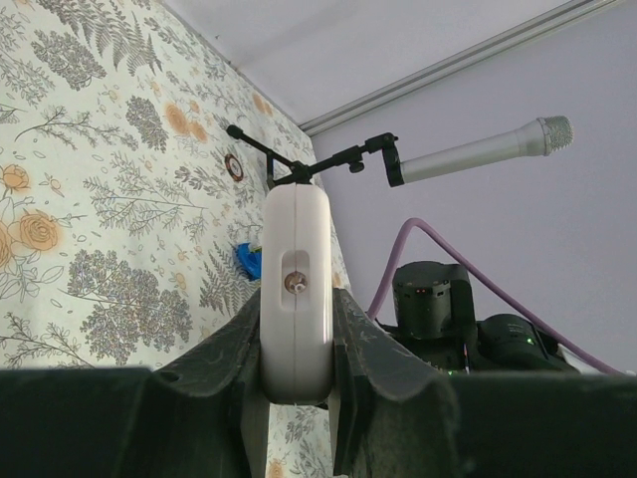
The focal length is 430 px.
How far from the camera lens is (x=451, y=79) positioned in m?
0.923

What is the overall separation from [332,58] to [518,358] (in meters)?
0.648

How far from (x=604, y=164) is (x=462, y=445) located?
925mm

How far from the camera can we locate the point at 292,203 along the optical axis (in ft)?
0.342

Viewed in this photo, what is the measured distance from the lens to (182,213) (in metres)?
0.446

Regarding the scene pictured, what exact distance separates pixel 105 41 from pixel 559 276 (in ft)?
2.629

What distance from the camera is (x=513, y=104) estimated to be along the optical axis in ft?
2.843

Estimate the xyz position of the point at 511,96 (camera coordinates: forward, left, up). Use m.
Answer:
(0.870, -0.389, 0.289)

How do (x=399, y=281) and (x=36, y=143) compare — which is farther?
(x=399, y=281)

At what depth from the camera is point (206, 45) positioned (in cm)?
64.0

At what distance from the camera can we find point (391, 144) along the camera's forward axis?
0.596 m

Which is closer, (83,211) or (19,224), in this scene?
(19,224)

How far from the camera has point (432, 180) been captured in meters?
0.908

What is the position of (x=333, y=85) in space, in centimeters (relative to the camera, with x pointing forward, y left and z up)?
(89.8, -3.1, 32.2)

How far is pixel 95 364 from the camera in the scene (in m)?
0.293

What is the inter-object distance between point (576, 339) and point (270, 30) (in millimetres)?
755

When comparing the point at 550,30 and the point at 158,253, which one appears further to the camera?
the point at 550,30
